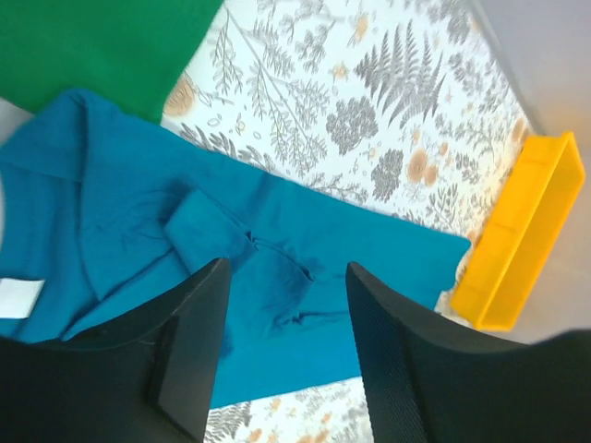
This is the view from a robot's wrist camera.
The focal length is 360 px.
Question: What is the distance between the camera and point (111, 256)? A rough figure will do.
Answer: 239 millimetres

Question: What is the distance between the camera and point (576, 243)? A rough figure will do.
Answer: 754 millimetres

Question: What is the distance between the camera and point (109, 219)? A rough figure will do.
Answer: 227 millimetres

Question: What is the distance between the camera and point (336, 287)? A rough figure will do.
Answer: 418 millimetres

